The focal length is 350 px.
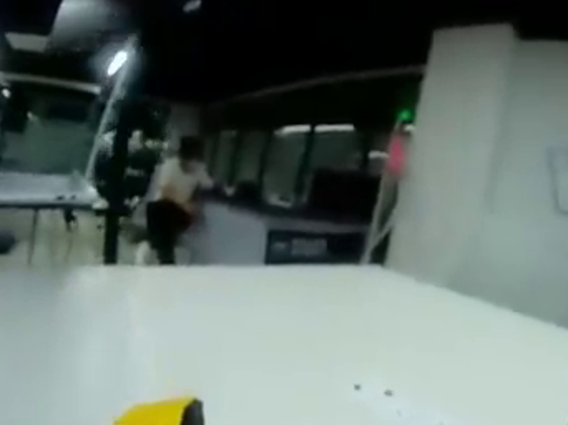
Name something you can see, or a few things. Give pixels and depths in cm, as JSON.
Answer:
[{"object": "white table", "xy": [155, 349], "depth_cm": 35.6}, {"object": "person", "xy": [171, 208], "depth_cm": 296.2}]

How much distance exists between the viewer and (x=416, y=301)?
0.72m

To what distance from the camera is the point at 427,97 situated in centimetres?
275.0

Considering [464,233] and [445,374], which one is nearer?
[445,374]

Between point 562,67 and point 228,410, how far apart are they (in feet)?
10.45

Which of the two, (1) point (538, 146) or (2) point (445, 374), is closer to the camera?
(2) point (445, 374)

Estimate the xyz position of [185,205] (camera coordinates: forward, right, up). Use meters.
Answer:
(2.984, -0.866, 0.075)

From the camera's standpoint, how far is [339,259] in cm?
262.1

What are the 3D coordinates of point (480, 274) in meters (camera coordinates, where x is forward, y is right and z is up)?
(2.391, 1.512, -0.477)

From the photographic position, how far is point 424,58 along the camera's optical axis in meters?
3.09

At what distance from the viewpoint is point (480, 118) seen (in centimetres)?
237.7

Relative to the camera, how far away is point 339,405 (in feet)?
0.98

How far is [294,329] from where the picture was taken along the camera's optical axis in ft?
1.58

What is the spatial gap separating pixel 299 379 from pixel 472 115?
2.72 m

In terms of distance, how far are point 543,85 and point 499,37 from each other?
563 mm

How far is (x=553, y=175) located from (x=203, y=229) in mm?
2733

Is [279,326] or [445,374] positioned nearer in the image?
[445,374]

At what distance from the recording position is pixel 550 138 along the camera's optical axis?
6.907ft
